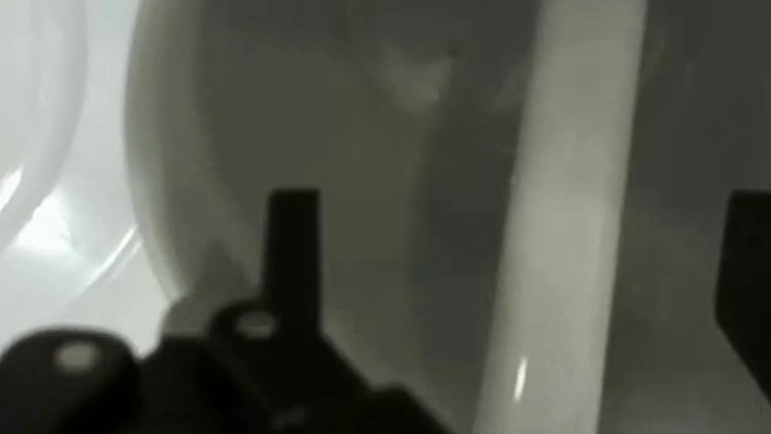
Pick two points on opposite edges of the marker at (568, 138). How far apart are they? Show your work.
Real size ~ 1.7 cm
Endpoints: (520, 133), (631, 146)
Size in the image = sqrt((631 - 520)**2 + (146 - 133)**2) = 112 px
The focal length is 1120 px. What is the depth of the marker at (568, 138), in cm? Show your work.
Depth = focal length * real size / size in the image = 1120 * 1.7 / 112 = 17.0 cm
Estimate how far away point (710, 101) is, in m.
0.22
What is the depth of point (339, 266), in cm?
20.8
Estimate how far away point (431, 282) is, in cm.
21.8
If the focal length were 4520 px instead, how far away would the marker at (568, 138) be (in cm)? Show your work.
Depth = focal length * real size / size in the image = 4520 * 1.7 / 112 = 68.6 cm
